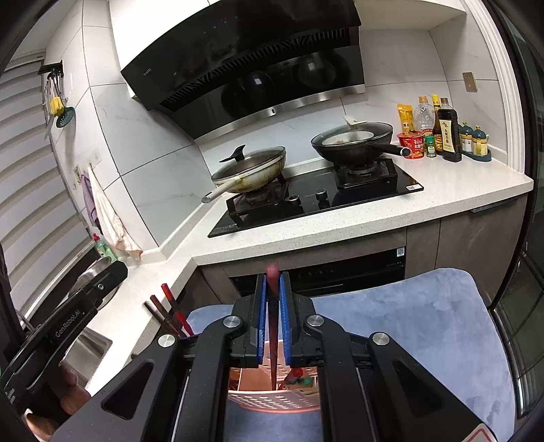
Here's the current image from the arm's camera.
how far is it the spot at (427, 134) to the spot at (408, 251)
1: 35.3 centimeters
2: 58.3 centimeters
2
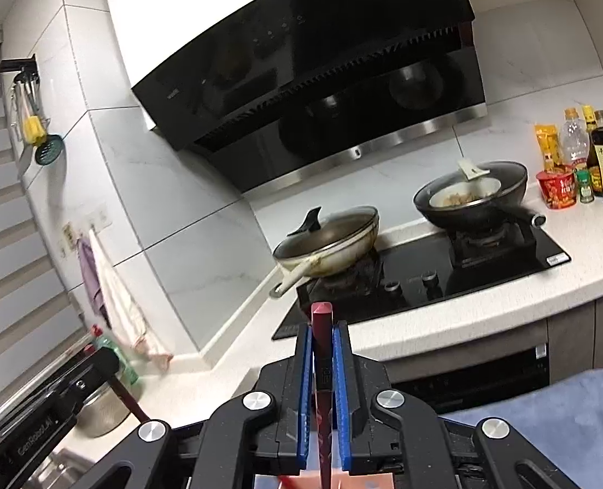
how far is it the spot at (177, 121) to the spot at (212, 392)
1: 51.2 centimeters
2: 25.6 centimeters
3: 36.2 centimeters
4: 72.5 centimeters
4
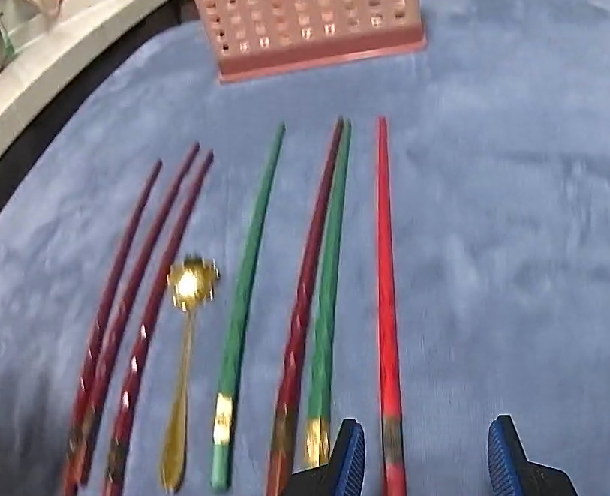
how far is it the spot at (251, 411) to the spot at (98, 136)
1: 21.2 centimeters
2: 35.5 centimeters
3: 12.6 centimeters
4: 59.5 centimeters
2
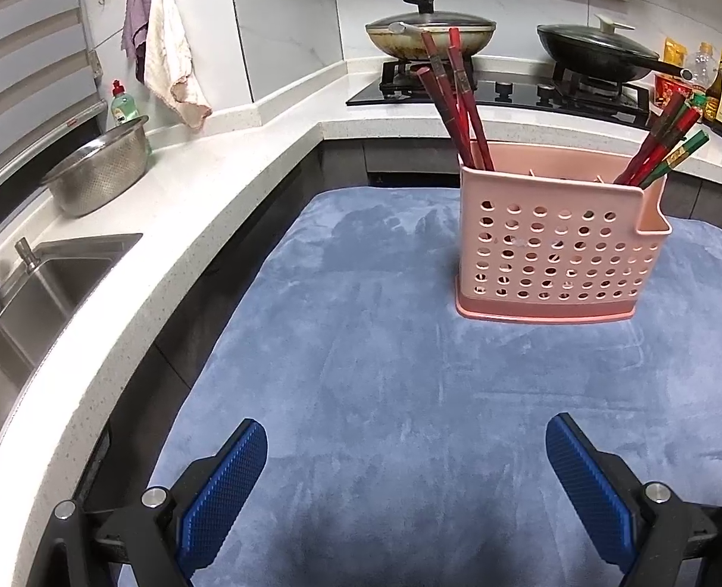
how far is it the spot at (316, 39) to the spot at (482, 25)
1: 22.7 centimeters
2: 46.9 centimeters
2
